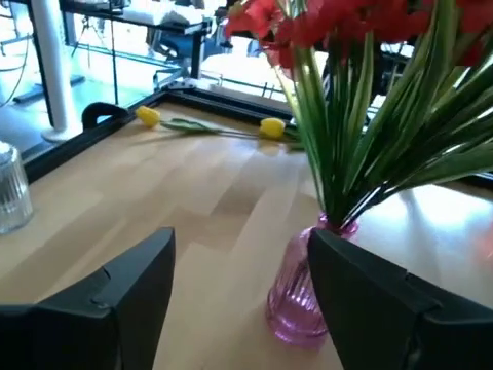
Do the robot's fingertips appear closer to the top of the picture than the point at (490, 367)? Yes.
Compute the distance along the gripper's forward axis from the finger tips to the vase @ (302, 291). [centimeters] Estimated 13.6 centimeters.
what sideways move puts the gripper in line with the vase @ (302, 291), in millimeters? From here, 71 millimeters right.
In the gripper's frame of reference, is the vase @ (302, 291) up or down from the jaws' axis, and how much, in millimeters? Move 120 millimeters down.
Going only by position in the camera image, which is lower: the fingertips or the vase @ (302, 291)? In the camera image, the vase @ (302, 291) appears lower than the fingertips.
